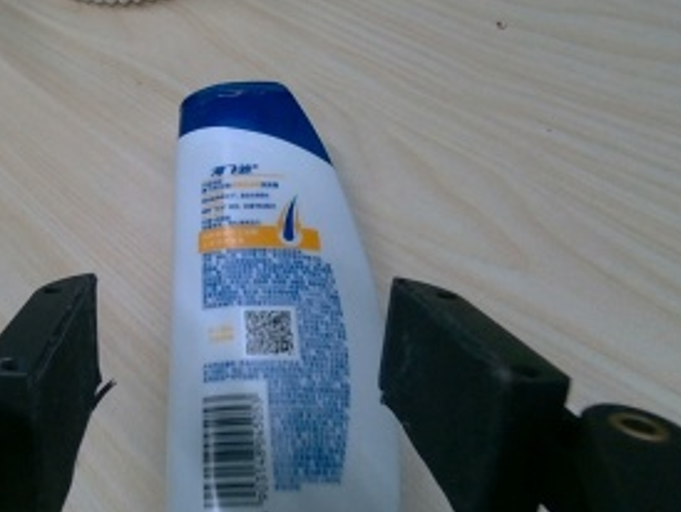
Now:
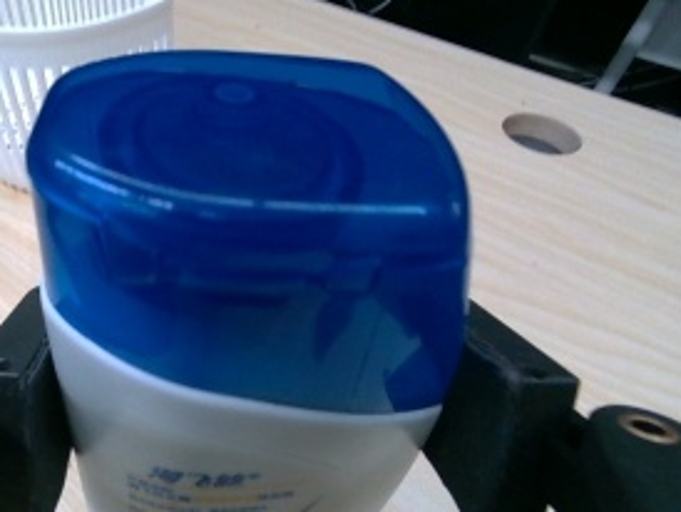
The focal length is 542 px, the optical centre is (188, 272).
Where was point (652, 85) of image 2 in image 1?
out of view
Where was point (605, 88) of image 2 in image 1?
out of view
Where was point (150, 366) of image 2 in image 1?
moved
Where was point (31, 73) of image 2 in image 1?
out of view
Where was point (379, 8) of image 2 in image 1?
out of view
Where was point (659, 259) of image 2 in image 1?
out of view
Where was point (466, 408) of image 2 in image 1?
on the gripper
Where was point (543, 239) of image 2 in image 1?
out of view
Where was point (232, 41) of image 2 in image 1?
out of view
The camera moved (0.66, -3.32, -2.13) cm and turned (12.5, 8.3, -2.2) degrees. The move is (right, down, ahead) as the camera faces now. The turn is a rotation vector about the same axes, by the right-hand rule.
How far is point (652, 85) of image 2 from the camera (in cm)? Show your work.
Match in image 1: out of view, so can't triangulate
Estimated depth ≈ 143.7 cm
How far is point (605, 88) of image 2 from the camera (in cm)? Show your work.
Match in image 1: out of view, so can't triangulate
Estimated depth ≈ 130.5 cm
